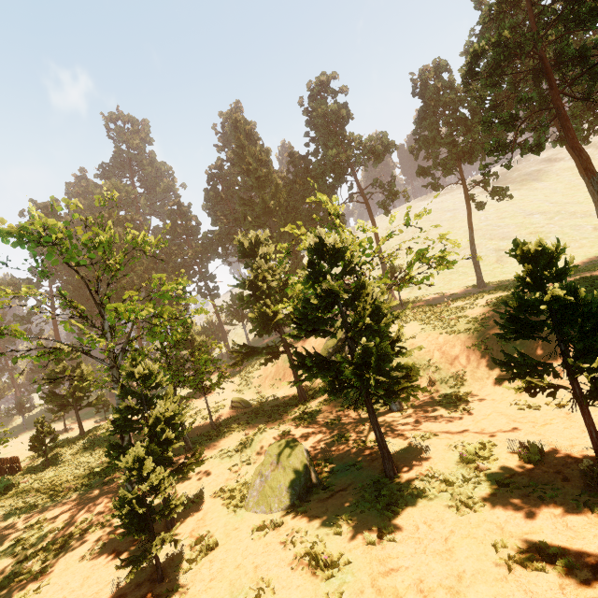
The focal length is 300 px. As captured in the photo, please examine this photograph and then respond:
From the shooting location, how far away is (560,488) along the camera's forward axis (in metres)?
7.45

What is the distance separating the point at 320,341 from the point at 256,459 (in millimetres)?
16441

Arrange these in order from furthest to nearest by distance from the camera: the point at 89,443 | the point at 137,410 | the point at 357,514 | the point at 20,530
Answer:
1. the point at 89,443
2. the point at 20,530
3. the point at 137,410
4. the point at 357,514

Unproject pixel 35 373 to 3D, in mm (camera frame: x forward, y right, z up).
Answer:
(52250, -46127, -12981)

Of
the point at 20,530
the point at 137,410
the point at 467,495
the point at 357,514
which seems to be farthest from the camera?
the point at 20,530

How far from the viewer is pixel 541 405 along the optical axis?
1221 cm

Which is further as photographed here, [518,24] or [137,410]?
[518,24]

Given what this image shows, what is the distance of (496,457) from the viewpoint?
30.7 feet

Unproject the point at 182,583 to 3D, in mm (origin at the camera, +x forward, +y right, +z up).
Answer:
(7891, -3070, -7508)

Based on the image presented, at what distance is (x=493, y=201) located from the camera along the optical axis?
220 feet

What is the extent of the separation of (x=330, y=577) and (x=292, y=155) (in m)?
44.1

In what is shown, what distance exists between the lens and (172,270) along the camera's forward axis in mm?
48281

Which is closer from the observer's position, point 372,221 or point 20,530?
point 20,530

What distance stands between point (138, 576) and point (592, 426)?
1298 cm

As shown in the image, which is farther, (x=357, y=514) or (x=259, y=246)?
(x=259, y=246)

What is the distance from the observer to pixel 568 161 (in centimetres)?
7556

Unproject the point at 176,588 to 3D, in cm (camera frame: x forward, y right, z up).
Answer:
(774, -318, -748)

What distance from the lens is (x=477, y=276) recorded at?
3147 cm

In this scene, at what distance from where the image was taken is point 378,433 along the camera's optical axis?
10109 millimetres

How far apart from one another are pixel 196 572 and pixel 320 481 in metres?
4.64

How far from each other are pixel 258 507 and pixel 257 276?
14.7 metres

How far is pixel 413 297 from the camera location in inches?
1439

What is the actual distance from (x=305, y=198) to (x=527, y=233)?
108 ft
